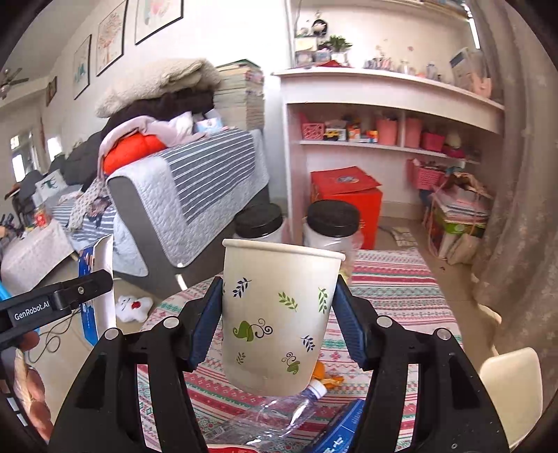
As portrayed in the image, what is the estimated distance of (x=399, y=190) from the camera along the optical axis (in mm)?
1090

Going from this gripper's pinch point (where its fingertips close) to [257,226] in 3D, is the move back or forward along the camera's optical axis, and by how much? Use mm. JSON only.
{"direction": "forward", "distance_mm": 222}

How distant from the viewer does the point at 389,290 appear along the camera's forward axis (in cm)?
39.2

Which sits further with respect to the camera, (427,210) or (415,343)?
(427,210)

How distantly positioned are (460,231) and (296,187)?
773mm

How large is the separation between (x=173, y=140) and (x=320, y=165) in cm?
78.4

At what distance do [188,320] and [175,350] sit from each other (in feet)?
0.053

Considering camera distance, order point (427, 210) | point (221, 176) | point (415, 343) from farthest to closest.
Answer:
point (427, 210)
point (221, 176)
point (415, 343)

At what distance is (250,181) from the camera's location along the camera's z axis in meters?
0.943

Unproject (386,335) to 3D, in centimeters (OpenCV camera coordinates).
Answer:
(4.0, 4.0, 6.6)

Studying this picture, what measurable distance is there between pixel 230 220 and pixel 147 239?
35.2cm

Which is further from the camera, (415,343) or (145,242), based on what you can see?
(145,242)

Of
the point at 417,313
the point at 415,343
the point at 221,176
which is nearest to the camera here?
the point at 415,343

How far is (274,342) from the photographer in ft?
0.285

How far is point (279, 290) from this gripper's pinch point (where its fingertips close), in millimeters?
42

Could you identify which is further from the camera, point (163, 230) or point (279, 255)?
point (163, 230)

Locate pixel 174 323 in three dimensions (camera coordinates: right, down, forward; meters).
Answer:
(-0.042, 0.038, 0.073)

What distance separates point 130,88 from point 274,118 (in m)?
0.749

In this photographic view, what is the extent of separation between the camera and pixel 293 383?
0.088m

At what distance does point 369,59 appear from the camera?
2.476 ft

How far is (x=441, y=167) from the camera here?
863 millimetres

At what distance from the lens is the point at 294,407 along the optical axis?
0.200 m

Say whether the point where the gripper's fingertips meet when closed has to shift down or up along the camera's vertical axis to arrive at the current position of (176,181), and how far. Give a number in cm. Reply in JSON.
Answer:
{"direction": "up", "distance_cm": 16.3}

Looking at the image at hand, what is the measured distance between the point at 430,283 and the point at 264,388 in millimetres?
464

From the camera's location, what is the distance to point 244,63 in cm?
74.5

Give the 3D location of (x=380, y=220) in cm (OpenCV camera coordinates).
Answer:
(58.4, -4.3, 114.6)

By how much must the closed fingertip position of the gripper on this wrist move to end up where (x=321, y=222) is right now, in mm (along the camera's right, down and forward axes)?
(64, -45, 202)
